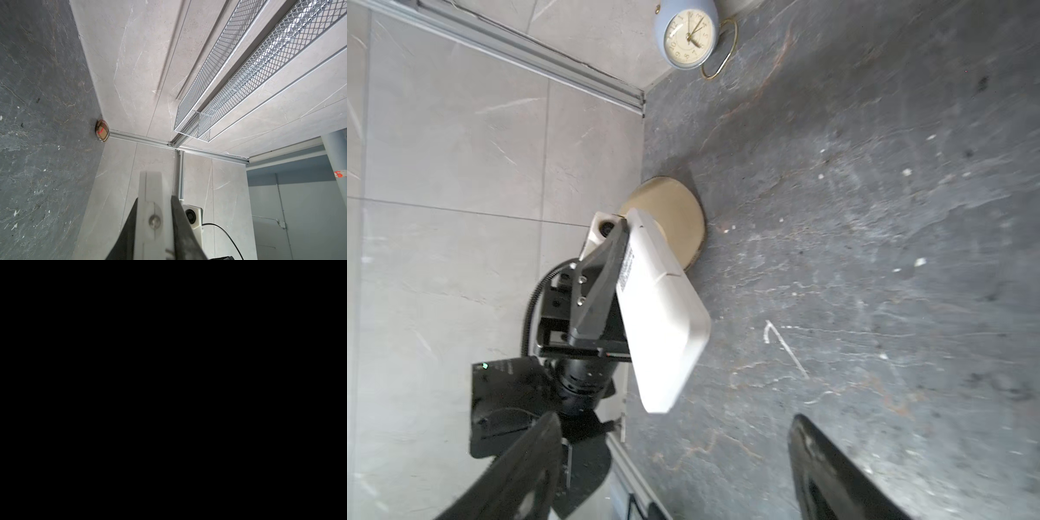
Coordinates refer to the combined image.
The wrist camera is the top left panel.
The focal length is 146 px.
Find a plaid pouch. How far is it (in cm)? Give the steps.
Pixel: (101, 134)
Endpoints: (102, 119), (102, 141)
Size in pixels = 141 - 119 = 22 px
Physical size ≈ 9.8 cm
Depth = focal length * physical size / size in pixels = 146 * 9.8 / 22 = 65.0 cm
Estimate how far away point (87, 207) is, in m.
0.731
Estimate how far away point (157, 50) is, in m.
0.375
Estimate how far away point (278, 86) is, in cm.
42.0
